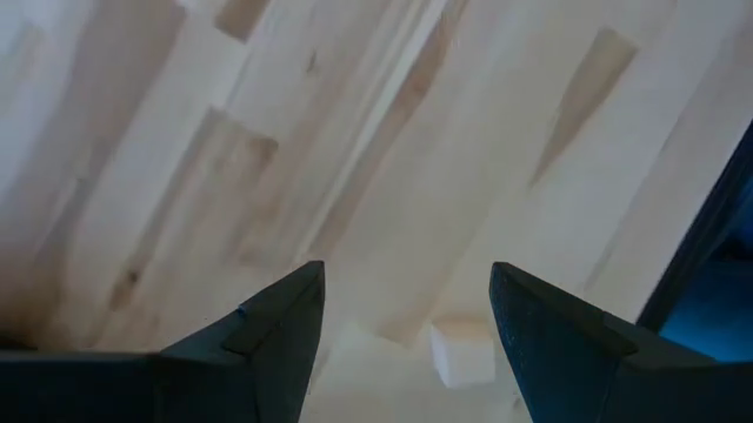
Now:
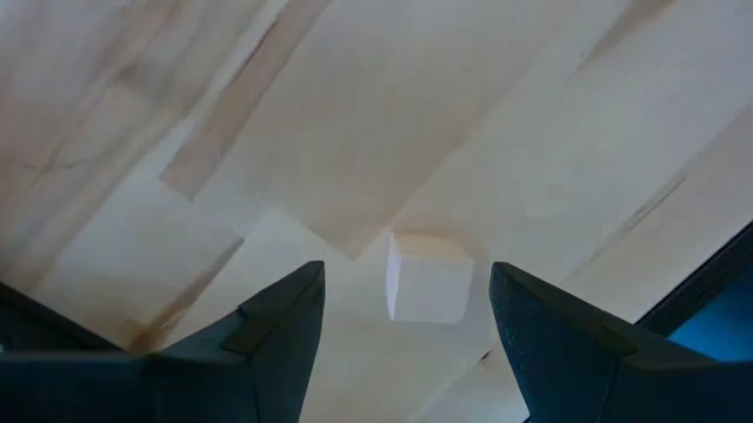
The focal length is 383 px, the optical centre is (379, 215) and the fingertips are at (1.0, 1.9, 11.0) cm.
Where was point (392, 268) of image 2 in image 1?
[437, 349]
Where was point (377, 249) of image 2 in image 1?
[423, 337]
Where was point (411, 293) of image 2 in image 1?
[458, 365]
